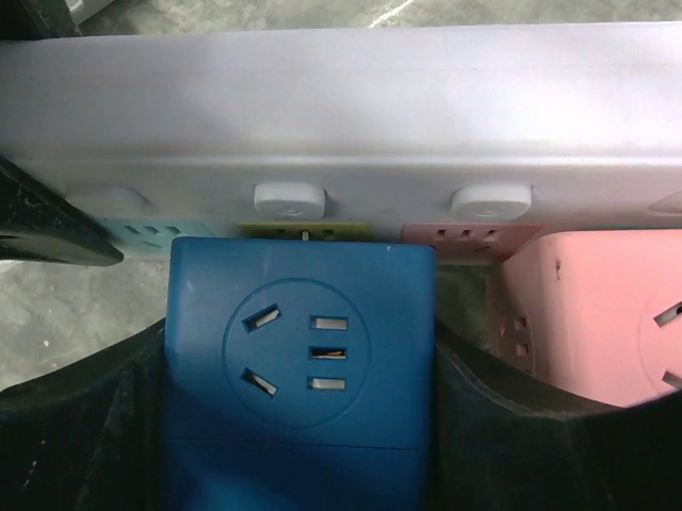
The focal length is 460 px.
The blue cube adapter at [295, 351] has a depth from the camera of 9.8 cm.
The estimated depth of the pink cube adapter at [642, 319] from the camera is 9.2 cm.
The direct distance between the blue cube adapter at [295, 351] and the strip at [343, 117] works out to 4.9 cm.
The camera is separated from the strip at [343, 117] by 8.2 cm.
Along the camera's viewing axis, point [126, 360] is 9.0 cm out.
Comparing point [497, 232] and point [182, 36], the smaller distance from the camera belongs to point [182, 36].
